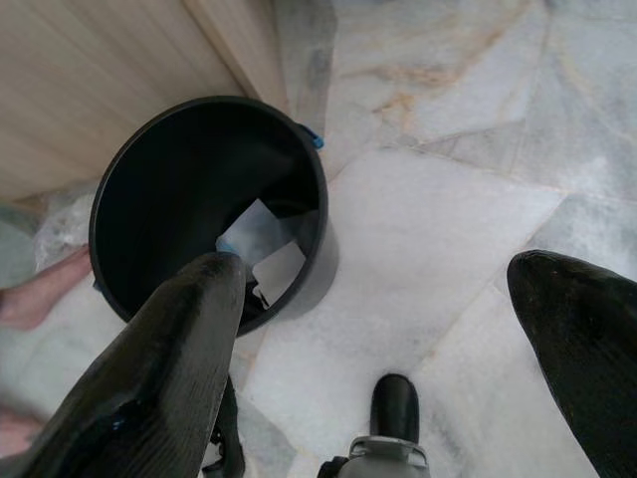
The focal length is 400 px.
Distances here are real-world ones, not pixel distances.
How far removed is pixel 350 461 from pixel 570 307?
278mm

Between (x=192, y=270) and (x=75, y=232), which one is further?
(x=75, y=232)

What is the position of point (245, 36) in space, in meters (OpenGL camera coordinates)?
(-0.096, 0.271, -0.553)

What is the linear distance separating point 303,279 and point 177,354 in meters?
0.34

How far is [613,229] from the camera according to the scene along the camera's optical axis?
2.077 feet

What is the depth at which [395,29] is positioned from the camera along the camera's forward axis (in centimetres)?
74.6

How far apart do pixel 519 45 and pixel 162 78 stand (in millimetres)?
595

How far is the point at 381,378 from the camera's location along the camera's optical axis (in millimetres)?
645

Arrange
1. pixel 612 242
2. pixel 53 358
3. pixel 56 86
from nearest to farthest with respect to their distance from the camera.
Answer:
pixel 56 86
pixel 612 242
pixel 53 358

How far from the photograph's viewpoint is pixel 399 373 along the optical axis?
646mm

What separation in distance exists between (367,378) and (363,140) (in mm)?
408

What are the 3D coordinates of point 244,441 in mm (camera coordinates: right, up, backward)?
(-119, -346, -676)

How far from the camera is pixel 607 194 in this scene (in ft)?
2.11

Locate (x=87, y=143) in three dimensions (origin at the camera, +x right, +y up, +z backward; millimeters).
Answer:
(-377, 150, -669)

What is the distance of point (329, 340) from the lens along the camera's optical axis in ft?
2.21

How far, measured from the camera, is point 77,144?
0.67 meters

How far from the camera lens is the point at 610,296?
0.07 m

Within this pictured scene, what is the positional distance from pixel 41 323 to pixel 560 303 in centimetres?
97.2

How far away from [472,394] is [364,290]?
0.749 ft

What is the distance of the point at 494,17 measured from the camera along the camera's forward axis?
2.346ft

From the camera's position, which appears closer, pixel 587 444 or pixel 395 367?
pixel 587 444

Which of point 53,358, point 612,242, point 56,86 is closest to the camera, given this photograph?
point 56,86

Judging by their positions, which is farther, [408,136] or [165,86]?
[408,136]
